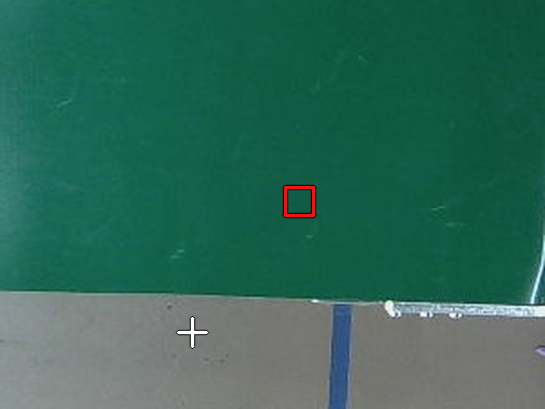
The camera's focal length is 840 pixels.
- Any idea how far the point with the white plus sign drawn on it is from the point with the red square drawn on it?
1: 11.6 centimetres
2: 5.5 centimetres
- 1: 11.6 centimetres
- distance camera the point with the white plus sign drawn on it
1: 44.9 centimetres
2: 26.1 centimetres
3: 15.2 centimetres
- 1: 44.9 centimetres
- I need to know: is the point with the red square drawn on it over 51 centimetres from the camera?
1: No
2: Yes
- 1: No
